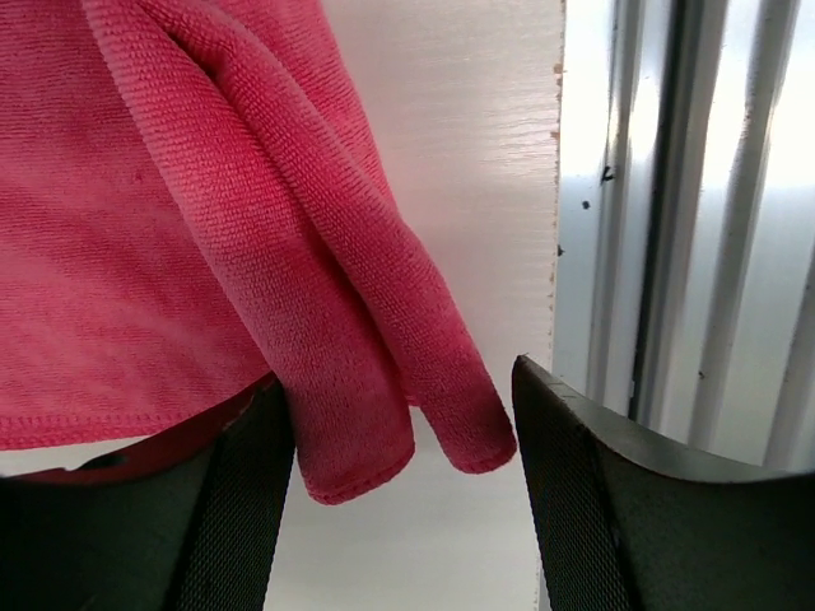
Which side edge of the frame is the pink towel @ 153,229 closest to: right or left?
Left
Splitting the photo into two halves along a vertical line through the gripper, is the aluminium rail @ 688,255 found in the right or left part?
Right
If the aluminium rail @ 688,255 were dragged vertically to the bottom of the photo, would the bottom-left quarter contain it?
No
